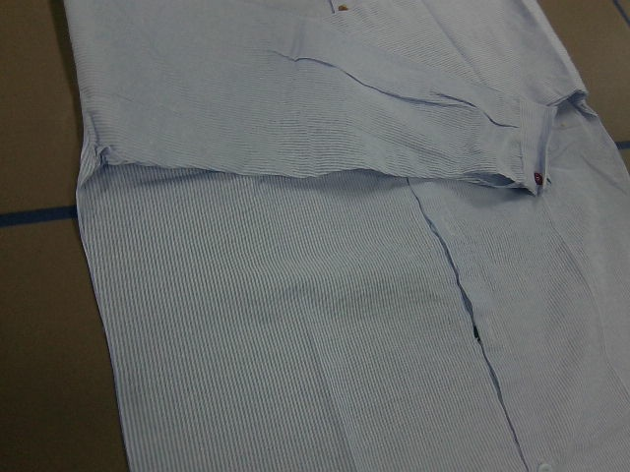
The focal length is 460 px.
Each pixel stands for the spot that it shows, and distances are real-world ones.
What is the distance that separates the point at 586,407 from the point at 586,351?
0.045 metres

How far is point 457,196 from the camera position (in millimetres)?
401

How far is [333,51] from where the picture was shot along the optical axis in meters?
0.435

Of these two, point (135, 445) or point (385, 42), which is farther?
point (385, 42)

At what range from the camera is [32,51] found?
34.4 centimetres

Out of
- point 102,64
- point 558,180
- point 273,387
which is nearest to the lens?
point 273,387

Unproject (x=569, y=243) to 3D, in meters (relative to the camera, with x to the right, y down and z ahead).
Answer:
(0.232, 0.004, 0.418)

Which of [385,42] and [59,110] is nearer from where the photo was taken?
[59,110]

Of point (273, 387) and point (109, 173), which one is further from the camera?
point (109, 173)

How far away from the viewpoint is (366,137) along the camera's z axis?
15.82 inches

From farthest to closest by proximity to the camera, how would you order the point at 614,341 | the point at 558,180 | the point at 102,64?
1. the point at 558,180
2. the point at 614,341
3. the point at 102,64

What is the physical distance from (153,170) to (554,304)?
340 mm

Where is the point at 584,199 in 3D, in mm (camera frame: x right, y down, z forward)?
(265, -39, 451)

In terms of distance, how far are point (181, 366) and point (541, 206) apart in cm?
34.6

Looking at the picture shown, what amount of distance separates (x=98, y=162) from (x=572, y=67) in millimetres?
500

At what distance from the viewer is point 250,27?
1.368 feet

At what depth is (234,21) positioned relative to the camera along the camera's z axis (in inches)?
16.34

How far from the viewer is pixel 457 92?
45.9cm

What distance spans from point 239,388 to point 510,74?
0.432m

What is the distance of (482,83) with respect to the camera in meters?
0.479

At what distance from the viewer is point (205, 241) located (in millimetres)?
320

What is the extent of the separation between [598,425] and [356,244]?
0.236 metres

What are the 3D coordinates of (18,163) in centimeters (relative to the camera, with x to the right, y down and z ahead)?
(-20.1, -5.1, 30.8)
